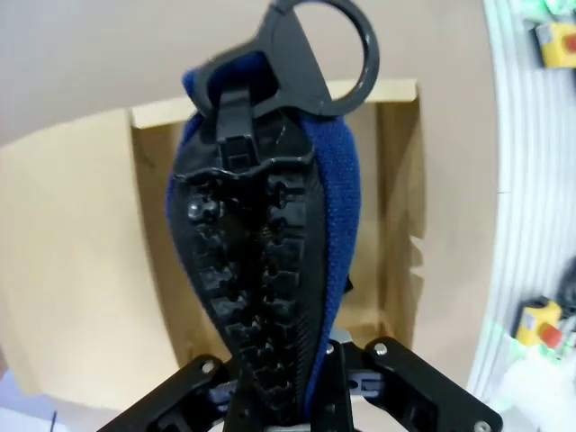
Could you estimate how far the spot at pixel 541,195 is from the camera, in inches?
17.2 inches.
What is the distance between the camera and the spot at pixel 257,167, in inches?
2.8 inches.
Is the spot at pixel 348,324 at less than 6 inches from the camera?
Nope.
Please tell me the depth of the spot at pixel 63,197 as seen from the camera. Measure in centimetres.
18.6 centimetres.
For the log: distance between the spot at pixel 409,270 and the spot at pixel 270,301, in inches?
7.3 inches.
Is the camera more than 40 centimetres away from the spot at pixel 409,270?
Nope.
